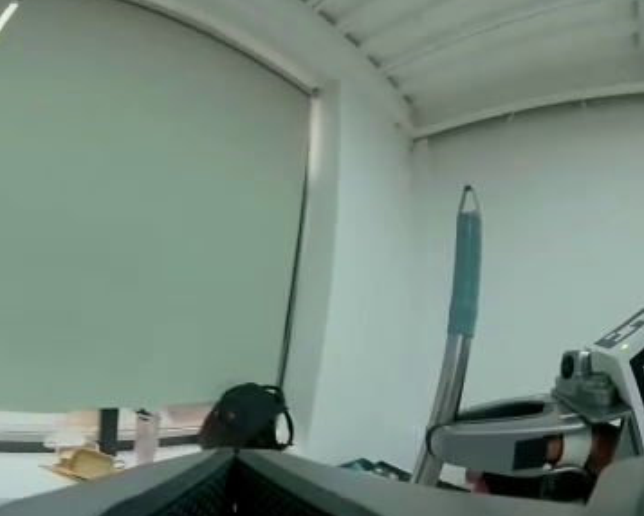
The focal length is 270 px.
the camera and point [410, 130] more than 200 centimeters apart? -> yes
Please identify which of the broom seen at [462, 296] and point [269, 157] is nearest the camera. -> the broom seen at [462, 296]
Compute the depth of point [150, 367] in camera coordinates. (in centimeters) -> 86 centimeters
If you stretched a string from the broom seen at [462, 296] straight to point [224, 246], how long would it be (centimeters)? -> 113 centimeters
